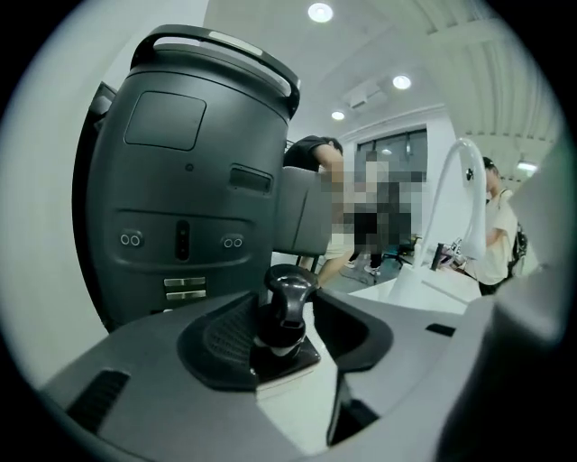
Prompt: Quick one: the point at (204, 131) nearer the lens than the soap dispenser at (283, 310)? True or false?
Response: false

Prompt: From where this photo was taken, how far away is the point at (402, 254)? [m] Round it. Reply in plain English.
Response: About 2.26 meters from the camera.

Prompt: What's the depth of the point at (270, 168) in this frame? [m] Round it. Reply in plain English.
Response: I'd say 0.36 meters.

